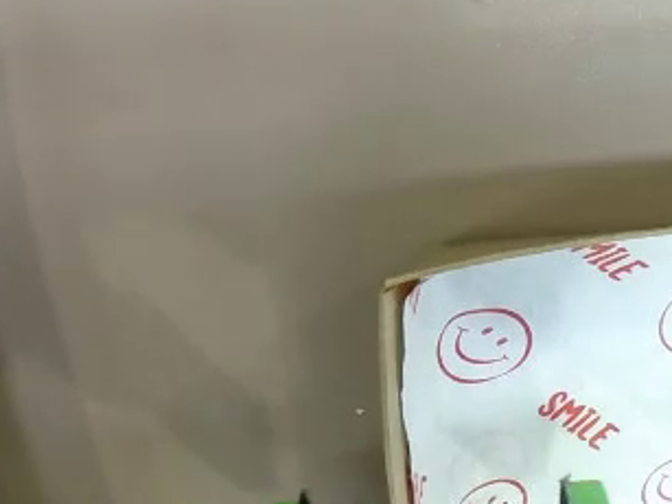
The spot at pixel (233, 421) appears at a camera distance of 6.3 inches.
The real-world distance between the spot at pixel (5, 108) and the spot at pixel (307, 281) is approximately 2.6 inches.
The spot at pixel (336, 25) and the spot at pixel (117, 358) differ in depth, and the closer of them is the spot at pixel (336, 25).
